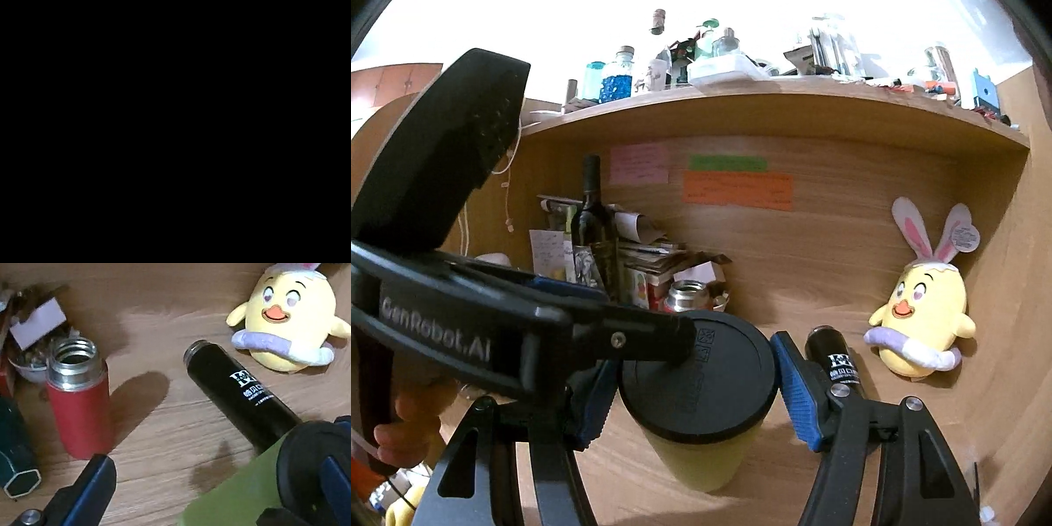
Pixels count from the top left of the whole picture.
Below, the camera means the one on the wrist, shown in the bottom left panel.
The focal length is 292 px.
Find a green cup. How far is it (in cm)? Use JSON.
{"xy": [237, 514], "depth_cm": 14.6}
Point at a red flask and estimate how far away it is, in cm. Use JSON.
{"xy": [80, 399], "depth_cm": 23.0}
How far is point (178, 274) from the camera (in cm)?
44.0
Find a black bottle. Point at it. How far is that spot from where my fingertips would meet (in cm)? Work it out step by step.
Where the fingertips would meet: pixel (217, 456), depth ≈ 13.1 cm
Black bottle: pixel (242, 395), depth ≈ 34.5 cm
Forward = object depth − fingertip depth = 34.5 − 13.1 = 21.4 cm
Right of the fingertips ≈ 3.0 cm
Down from the fingertips ≈ -1.7 cm
Straight-line distance = √(forward² + right² + down²) = √(21.4² + 3.0² + (-1.7)²) = 21.7 cm
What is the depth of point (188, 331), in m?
0.513
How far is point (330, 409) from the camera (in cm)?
45.0
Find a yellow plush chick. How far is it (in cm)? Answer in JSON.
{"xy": [289, 309], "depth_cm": 42.3}
